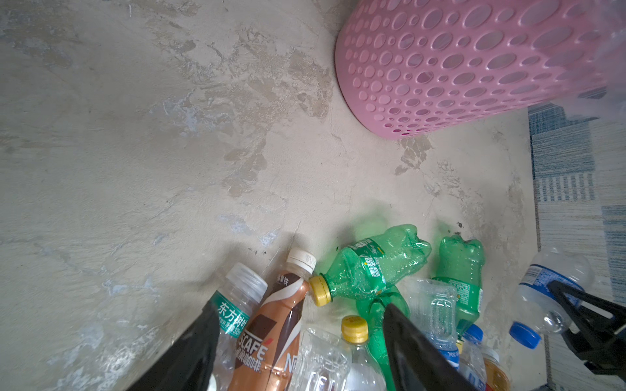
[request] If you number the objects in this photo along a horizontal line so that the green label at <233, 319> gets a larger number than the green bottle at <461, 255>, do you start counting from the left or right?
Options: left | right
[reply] right
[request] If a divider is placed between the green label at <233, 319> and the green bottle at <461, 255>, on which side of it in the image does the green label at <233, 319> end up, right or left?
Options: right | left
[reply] left
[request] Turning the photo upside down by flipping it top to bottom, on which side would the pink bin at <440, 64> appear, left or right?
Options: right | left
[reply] right
